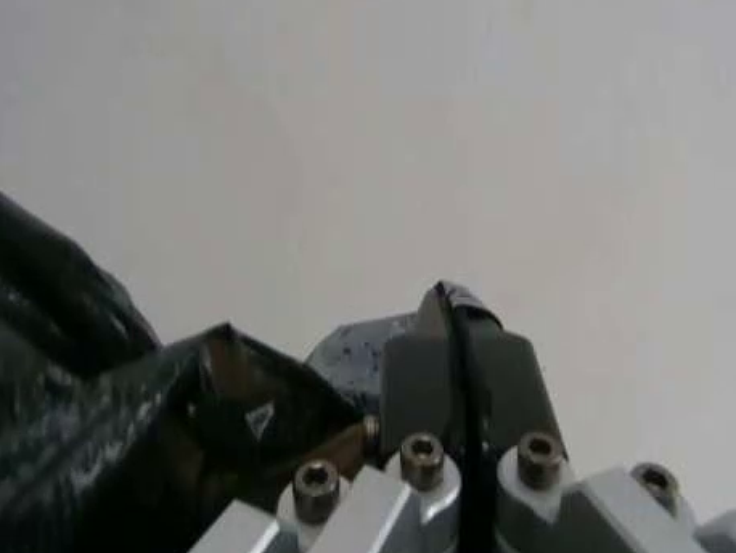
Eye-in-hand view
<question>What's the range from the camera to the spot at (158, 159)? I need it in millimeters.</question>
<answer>349</answer>
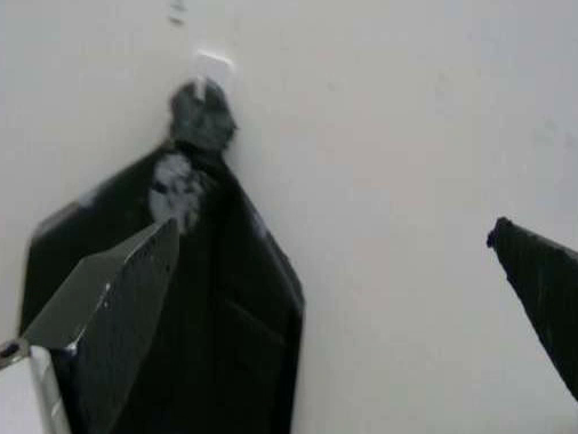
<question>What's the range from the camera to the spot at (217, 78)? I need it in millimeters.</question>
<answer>445</answer>
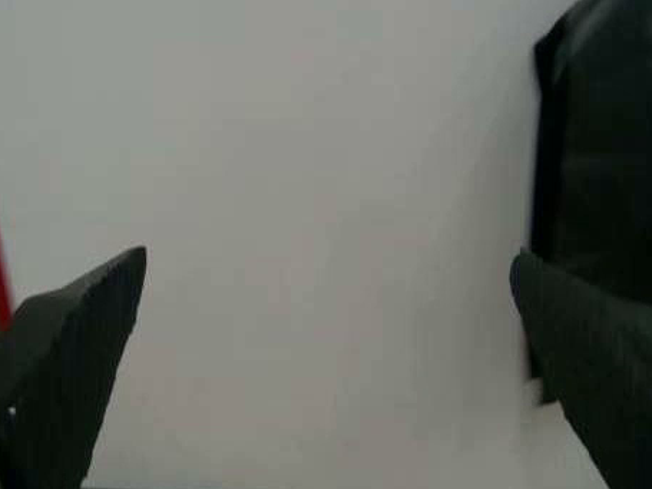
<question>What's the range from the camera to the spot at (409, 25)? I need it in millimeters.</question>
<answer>452</answer>
